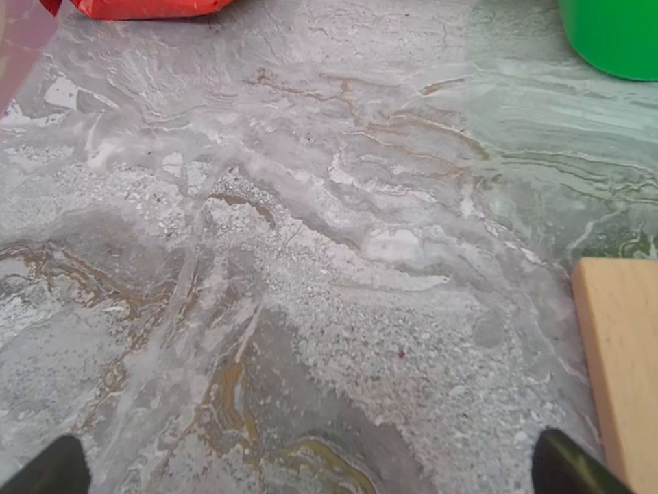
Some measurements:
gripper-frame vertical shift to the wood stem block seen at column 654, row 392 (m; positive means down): 0.024
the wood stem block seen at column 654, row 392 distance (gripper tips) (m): 0.111
